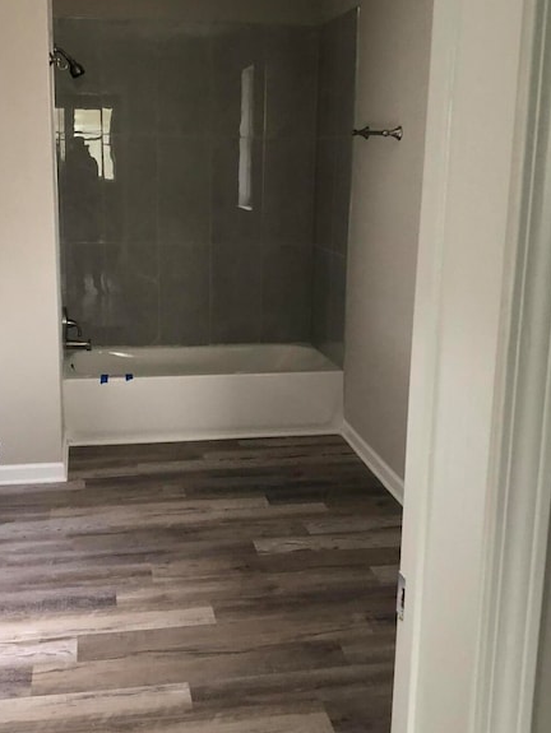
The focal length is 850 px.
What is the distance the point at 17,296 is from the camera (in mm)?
3631

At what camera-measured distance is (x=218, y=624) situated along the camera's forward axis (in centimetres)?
276

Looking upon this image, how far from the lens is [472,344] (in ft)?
3.09

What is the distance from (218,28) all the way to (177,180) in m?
0.85

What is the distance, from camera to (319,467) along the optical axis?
410 cm

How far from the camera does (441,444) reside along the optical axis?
3.35 ft

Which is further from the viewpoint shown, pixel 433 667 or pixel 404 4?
pixel 404 4

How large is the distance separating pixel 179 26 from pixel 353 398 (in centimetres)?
223

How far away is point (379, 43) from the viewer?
12.4ft

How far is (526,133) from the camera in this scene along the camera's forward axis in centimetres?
83

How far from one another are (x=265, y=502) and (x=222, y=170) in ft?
6.77

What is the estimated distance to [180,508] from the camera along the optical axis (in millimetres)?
3610

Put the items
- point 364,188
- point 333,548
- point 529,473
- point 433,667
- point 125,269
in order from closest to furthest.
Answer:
point 529,473 < point 433,667 < point 333,548 < point 364,188 < point 125,269

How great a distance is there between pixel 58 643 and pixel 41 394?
4.59ft

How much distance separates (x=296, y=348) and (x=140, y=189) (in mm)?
1294

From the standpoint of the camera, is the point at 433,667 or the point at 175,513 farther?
the point at 175,513

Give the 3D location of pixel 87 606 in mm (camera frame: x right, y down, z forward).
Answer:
(-632, 804, 2842)

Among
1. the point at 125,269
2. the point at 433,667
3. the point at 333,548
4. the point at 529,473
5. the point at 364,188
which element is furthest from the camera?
the point at 125,269

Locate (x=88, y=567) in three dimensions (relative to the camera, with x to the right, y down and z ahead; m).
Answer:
(-0.68, 0.74, 3.10)

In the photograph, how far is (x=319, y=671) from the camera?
2.53 m

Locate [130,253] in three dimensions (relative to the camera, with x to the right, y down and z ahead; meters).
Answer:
(-0.83, -0.65, 4.80)

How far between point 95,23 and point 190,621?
10.6 ft

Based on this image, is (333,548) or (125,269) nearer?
(333,548)
